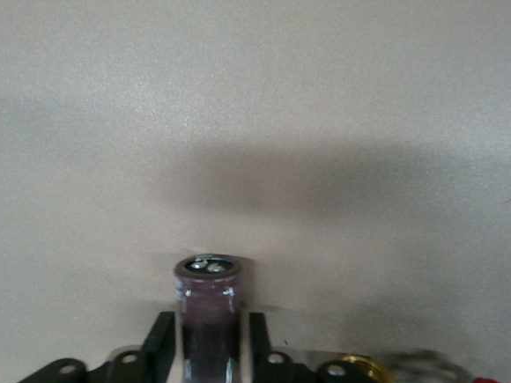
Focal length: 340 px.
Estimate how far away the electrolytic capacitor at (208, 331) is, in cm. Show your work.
Physical span ≈ 2.6 cm
Edge pixels: (181, 333), (241, 329)
Span in pixels = √((241 - 181)² + (333 - 329)²) = 60 px
Distance from the camera = focal length × physical span / span in pixels = 340 × 2.6 / 60 = 14.7 cm
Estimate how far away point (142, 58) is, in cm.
14.8
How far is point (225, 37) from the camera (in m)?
0.143
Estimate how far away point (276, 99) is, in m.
0.146
